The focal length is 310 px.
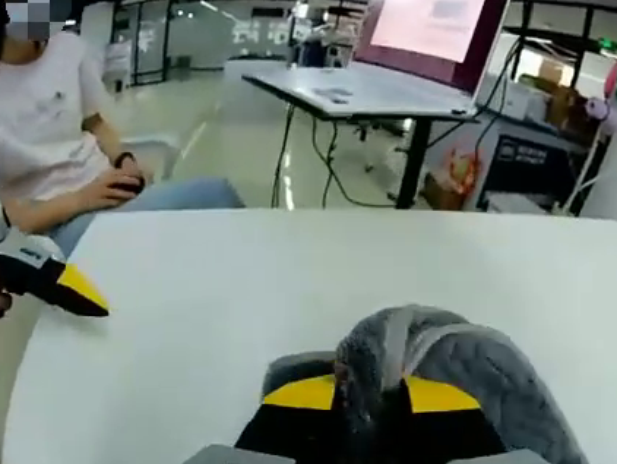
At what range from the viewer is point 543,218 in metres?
0.405

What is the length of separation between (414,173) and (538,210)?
160.8 centimetres

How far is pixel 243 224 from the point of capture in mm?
322

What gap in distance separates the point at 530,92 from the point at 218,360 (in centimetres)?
218.3

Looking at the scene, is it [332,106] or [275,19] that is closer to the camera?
[332,106]

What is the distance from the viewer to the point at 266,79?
441mm

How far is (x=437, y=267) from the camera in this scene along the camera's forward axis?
0.934 feet

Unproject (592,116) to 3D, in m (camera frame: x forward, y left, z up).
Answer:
(1.138, -1.622, 0.714)

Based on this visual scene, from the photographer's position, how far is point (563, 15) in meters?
1.982

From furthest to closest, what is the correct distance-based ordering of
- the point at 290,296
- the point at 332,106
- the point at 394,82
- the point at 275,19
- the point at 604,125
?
the point at 275,19 → the point at 604,125 → the point at 394,82 → the point at 332,106 → the point at 290,296

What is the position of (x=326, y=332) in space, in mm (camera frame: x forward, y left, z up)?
(214, -12, -73)

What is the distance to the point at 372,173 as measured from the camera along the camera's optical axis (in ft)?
7.895

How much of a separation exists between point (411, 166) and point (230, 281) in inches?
19.92

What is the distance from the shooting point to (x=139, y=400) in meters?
0.153

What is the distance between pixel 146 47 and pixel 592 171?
697.4 centimetres

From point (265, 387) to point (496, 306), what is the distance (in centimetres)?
21.2

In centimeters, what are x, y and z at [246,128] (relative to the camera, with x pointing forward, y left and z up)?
(329.5, 72.6, 115.1)

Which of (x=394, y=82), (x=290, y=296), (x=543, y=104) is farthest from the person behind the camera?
(x=543, y=104)

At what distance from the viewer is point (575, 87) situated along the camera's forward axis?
7.007 ft

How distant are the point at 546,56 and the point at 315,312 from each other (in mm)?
4230

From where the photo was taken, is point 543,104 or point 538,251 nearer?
point 538,251

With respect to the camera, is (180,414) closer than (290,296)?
Yes

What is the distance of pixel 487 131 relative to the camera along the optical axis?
1.644m
